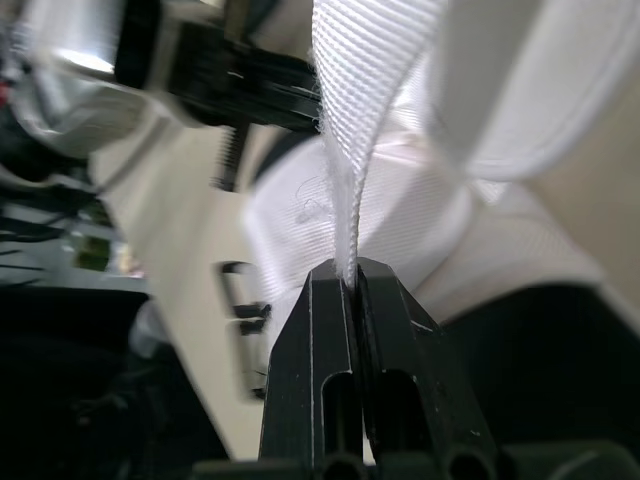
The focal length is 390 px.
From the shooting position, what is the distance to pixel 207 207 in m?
0.27

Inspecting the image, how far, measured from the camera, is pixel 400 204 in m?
0.13

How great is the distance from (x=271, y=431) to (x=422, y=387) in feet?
0.08

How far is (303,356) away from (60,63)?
0.15 metres

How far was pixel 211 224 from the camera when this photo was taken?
0.871ft

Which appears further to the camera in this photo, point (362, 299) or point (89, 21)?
point (89, 21)

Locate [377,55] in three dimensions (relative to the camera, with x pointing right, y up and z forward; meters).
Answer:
(0.009, 0.031, 0.065)

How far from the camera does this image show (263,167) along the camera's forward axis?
0.23 meters

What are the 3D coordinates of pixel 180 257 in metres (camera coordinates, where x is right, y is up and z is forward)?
(-0.103, -0.011, 0.283)

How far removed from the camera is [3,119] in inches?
9.71

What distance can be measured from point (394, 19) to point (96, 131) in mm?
256

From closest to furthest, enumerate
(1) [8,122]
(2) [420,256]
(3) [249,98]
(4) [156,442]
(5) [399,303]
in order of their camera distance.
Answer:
1. (5) [399,303]
2. (2) [420,256]
3. (3) [249,98]
4. (1) [8,122]
5. (4) [156,442]

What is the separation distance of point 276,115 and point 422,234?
9.4cm

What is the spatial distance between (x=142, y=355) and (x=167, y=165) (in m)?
0.24

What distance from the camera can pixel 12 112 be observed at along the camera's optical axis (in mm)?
244

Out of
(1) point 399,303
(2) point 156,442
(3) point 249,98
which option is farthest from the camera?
(2) point 156,442

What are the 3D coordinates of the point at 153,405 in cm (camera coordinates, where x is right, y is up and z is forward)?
(-15.8, -15.2, 36.1)

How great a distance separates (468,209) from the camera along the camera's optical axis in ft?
0.41

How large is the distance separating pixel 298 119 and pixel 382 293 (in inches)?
4.82

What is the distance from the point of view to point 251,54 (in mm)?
182

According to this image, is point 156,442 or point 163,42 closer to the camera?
point 163,42

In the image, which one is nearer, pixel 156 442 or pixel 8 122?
pixel 8 122

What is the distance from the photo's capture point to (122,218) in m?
0.35
